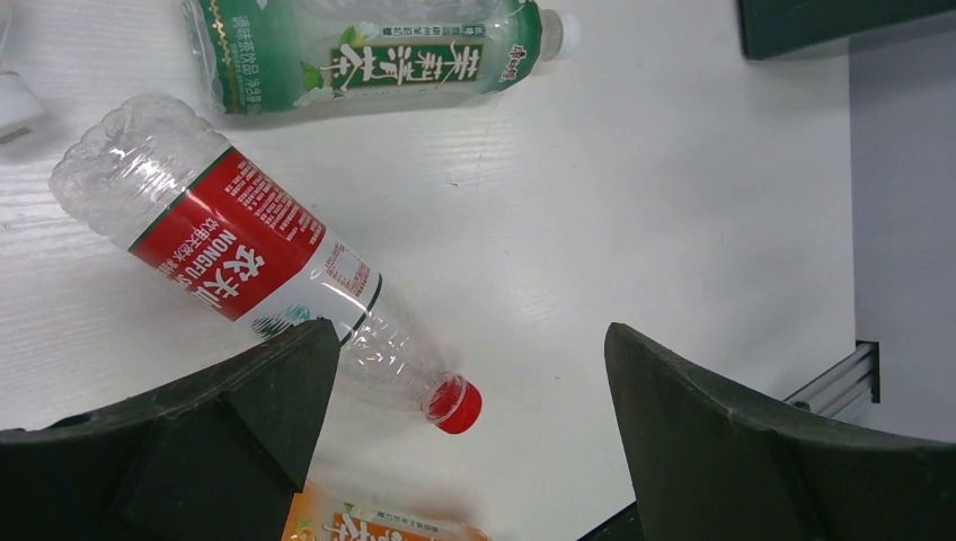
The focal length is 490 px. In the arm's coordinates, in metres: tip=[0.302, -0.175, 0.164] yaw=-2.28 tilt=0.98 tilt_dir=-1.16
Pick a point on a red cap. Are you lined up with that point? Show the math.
Red cap: pixel (456, 400)
Going straight down, the gripper lands at: (367, 303)
Gap right in the picture ≈ 0.058 m
Gap up in the picture ≈ -0.060 m
Picture right, in the arm's axes = (cos(yaw), sin(yaw)) = (cos(-2.28), sin(-2.28)) = (-0.651, -0.759)
Picture up, in the arm's axes = (-sin(yaw), cos(yaw)) = (0.759, -0.651)
Move = gap right * picture right + gap up * picture up = 0.058 * (-0.651, -0.759) + (-0.060) * (0.759, -0.651) = (-0.083, -0.005) m
Target = tip + move = (0.302, -0.175) + (-0.083, -0.005) = (0.219, -0.180) m
Distance to move = sqrt((-0.083)^2 + (-0.005)^2) = 0.083 m
Lined up (within 0.02 m)? 0.083 >= 0.02, so no
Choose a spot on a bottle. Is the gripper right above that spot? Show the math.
Bottle: pixel (153, 179)
Going straight down, the gripper lands at: (367, 303)
Gap right in the picture ≈ -0.083 m
Gap up in the picture ≈ 0.052 m
Picture right, in the arm's axes = (cos(yaw), sin(yaw)) = (cos(-2.28), sin(-2.28)) = (-0.651, -0.759)
Picture up, in the arm's axes = (-sin(yaw), cos(yaw)) = (0.759, -0.651)
Move = gap right * picture right + gap up * picture up = -0.083 * (-0.651, -0.759) + 0.052 * (0.759, -0.651) = (0.094, 0.029) m
Target = tip + move = (0.302, -0.175) + (0.094, 0.029) = (0.396, -0.146) m
Distance to move = sqrt(0.094^2 + 0.029^2) = 0.098 m
Lined up (within 0.02 m)? 0.098 >= 0.02, so no
